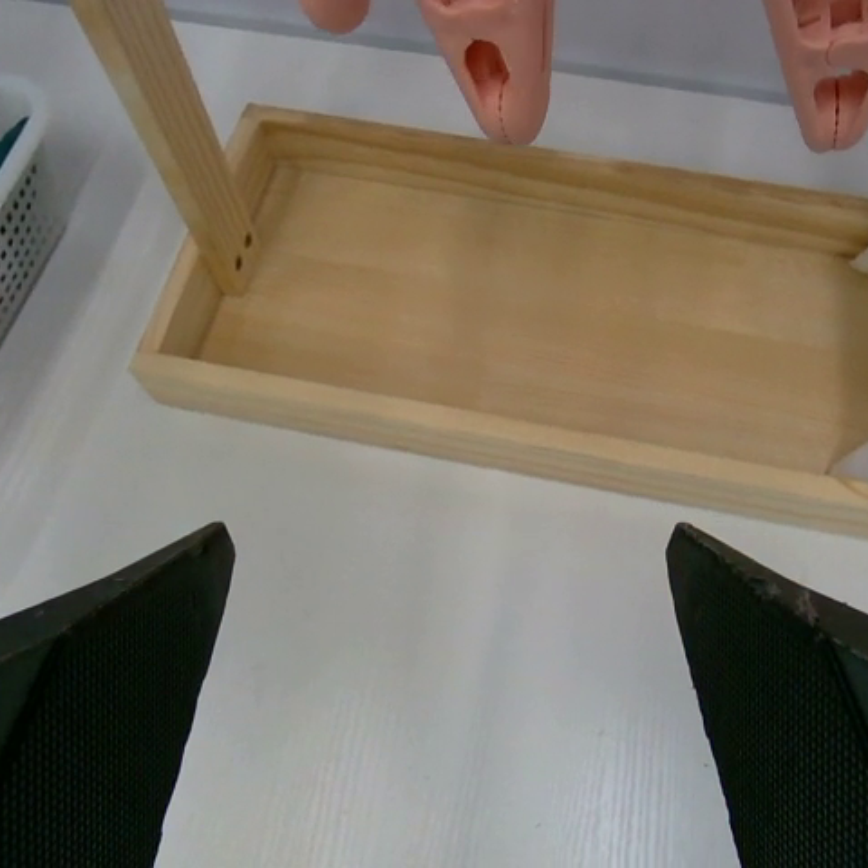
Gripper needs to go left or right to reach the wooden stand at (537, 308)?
The answer is right.
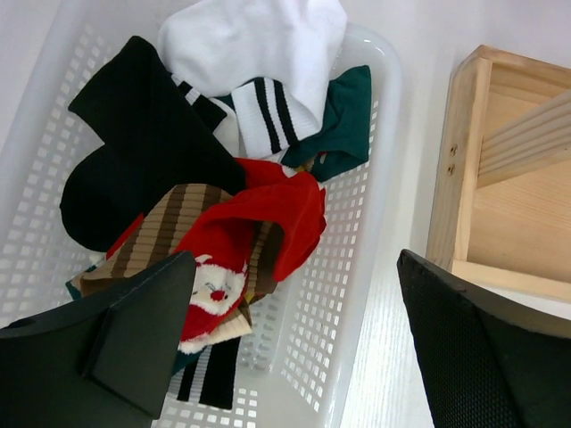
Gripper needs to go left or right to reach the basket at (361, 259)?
The answer is right.
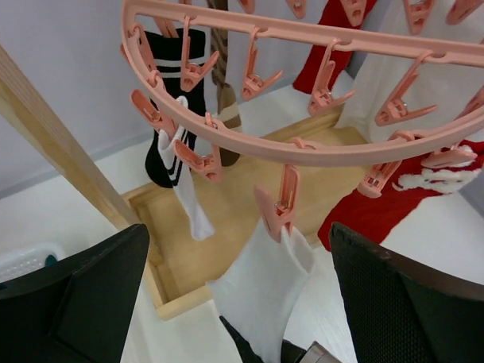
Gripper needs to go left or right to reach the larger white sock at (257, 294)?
The answer is right.
